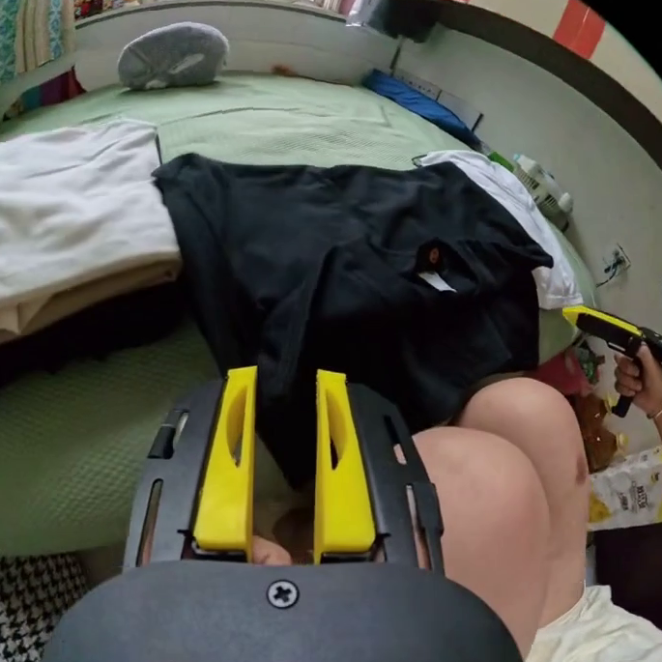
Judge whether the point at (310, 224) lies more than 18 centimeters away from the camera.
yep
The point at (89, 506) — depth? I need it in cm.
16.6
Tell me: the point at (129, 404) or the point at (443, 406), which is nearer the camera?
point at (129, 404)
